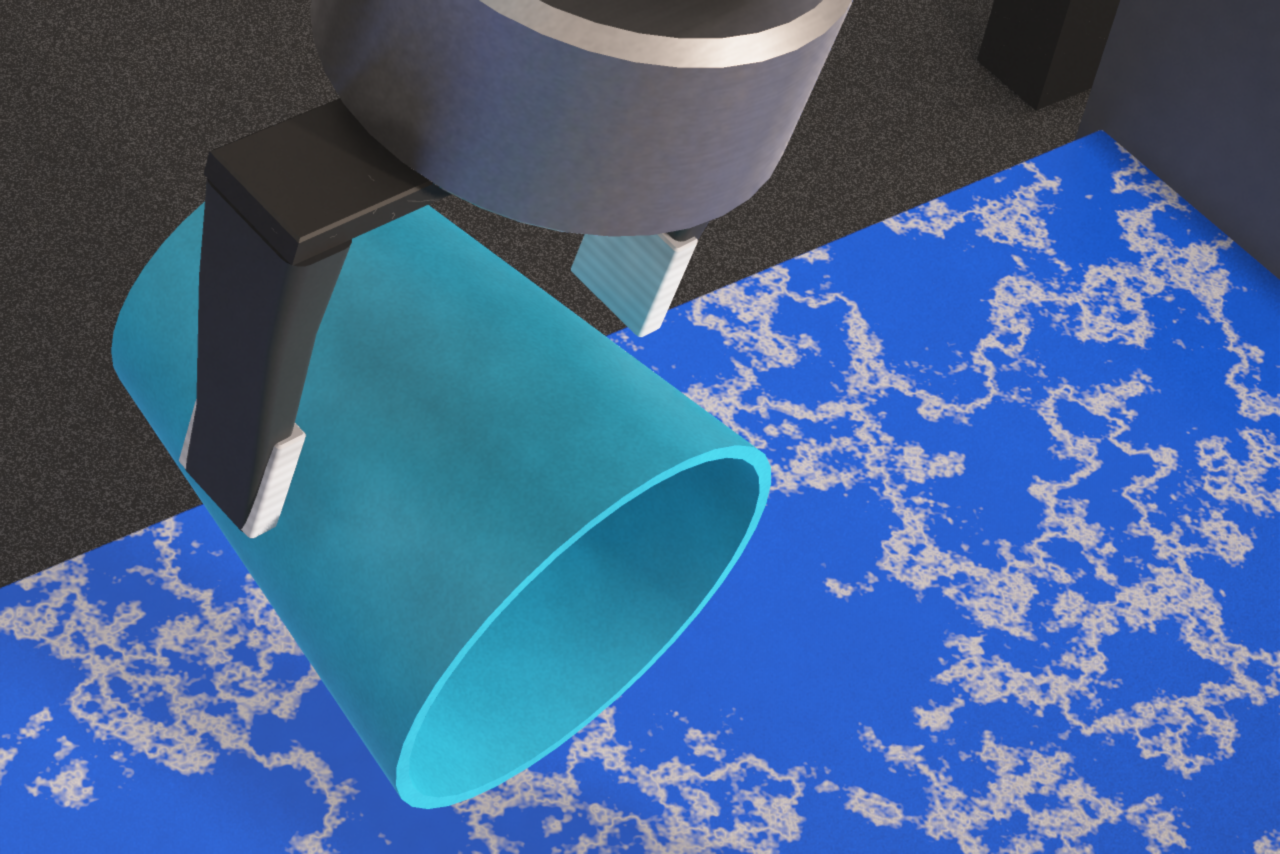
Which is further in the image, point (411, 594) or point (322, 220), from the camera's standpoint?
point (411, 594)

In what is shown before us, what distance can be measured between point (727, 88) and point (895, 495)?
2.134 ft

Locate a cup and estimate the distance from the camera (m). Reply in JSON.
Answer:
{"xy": [465, 500], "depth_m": 0.512}

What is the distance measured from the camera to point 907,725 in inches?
39.87

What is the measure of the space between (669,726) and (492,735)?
42.4cm

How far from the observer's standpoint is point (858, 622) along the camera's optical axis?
1043mm

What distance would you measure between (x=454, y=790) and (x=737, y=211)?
5.296 ft

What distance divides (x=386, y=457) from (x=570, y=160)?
0.286 feet

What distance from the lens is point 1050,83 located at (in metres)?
2.27

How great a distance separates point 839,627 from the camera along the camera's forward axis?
1040 mm

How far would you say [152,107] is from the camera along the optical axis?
84.25 inches

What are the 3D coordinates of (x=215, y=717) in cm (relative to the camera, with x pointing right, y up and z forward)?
(-13.9, -9.5, 97.1)

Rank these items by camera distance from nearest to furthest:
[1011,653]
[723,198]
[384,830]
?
1. [723,198]
2. [384,830]
3. [1011,653]

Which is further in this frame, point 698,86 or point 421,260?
point 421,260

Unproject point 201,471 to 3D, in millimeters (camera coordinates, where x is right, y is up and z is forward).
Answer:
(-76, -8, 518)

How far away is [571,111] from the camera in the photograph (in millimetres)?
447

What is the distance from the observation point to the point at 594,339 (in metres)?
0.54

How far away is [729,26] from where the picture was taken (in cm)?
44.6
